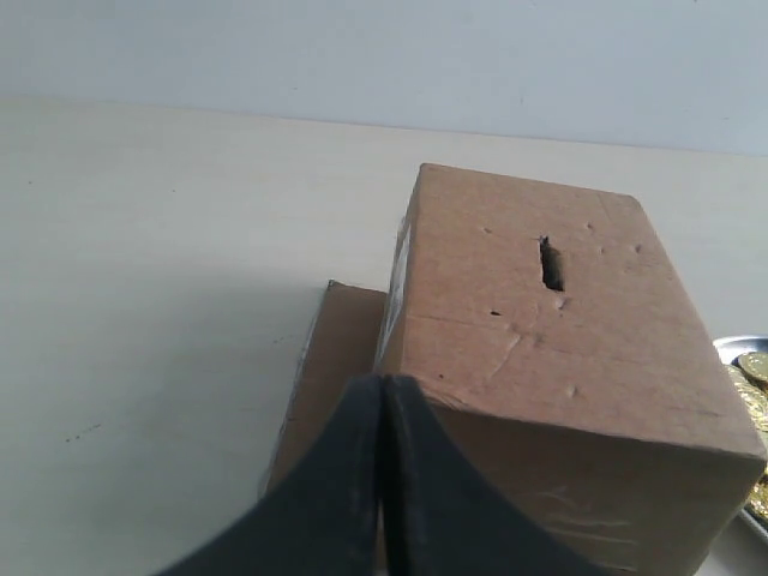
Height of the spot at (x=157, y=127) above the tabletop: 0.0 cm
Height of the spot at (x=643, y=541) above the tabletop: 5.4 cm
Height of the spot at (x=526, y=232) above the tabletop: 10.9 cm
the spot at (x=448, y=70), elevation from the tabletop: 7.0 cm
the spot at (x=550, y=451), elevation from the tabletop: 9.6 cm
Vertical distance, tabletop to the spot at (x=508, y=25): 12.3 cm
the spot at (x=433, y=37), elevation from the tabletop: 10.4 cm
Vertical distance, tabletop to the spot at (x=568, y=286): 10.9 cm
